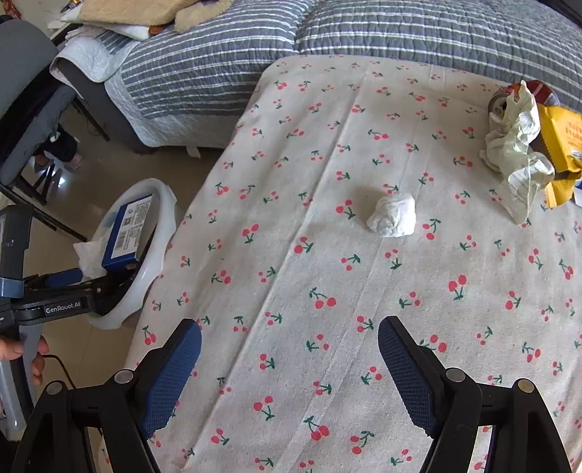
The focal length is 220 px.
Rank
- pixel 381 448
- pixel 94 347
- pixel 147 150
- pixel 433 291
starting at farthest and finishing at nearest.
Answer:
1. pixel 147 150
2. pixel 94 347
3. pixel 433 291
4. pixel 381 448

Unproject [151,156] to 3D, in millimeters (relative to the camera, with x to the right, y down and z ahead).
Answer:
(-497, -314, 824)

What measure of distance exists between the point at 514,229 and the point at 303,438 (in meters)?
0.207

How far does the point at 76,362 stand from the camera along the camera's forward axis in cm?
56.6

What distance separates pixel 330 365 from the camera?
15.2cm

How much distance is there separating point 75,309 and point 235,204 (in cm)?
17.5

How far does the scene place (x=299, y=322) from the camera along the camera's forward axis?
0.551 ft

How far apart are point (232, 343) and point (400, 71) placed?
1.032 ft

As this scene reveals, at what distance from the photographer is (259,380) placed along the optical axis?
0.158 meters

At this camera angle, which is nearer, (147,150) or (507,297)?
(507,297)

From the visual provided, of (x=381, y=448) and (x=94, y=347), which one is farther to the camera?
(x=94, y=347)

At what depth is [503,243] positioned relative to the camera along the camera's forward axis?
0.492 feet

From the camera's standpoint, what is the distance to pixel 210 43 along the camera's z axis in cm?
34.2

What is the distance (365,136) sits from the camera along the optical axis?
215 millimetres

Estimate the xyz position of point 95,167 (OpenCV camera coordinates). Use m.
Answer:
(-0.898, -0.353, 0.951)

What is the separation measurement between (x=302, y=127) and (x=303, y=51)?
17.1 centimetres

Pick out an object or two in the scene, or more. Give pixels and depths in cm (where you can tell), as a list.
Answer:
- cherry-print tablecloth (327, 291): 17.2 cm
- yellow packet (560, 145)
- can (503, 99)
- chair (22, 73)
- bin (159, 233): 22.5 cm
- small tissue ball (393, 215): 16.2 cm

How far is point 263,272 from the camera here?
18.9cm
